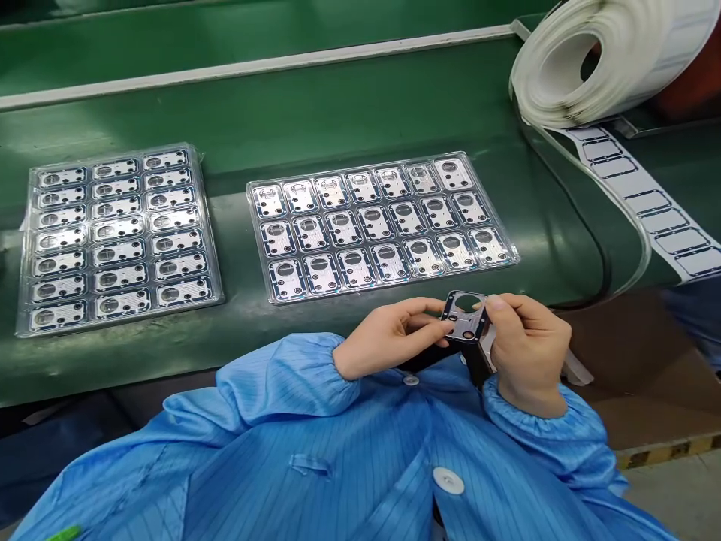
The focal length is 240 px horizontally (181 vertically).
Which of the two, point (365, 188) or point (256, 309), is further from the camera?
point (365, 188)

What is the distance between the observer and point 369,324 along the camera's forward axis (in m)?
0.221

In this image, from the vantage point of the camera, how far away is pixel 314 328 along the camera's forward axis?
0.288 m

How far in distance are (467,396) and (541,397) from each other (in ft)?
0.532

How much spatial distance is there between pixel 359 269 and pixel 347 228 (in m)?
0.075

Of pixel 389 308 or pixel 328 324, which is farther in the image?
pixel 328 324

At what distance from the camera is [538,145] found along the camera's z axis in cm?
37.5

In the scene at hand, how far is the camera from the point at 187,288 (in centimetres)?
27.8

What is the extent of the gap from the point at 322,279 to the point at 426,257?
0.138m

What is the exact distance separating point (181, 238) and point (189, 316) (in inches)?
5.26

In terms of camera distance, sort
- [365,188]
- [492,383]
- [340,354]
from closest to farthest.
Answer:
[340,354] < [492,383] < [365,188]

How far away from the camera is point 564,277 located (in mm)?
334

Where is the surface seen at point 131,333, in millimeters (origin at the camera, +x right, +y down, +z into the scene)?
(-282, 103, 275)

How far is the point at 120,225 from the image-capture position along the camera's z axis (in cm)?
29.6

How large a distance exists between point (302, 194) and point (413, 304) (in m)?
0.247

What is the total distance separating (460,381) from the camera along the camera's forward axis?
376 millimetres

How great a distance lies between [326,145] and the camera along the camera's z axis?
38.9 centimetres

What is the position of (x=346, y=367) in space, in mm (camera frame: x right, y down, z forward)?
(-12, 110, 204)

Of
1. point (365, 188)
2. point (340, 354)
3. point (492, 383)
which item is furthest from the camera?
point (365, 188)

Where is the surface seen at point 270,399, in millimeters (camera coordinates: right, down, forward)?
(-78, 147, 198)

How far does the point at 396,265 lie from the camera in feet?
1.014

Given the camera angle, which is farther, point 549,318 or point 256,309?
point 256,309

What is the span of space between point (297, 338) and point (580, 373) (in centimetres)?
93.1
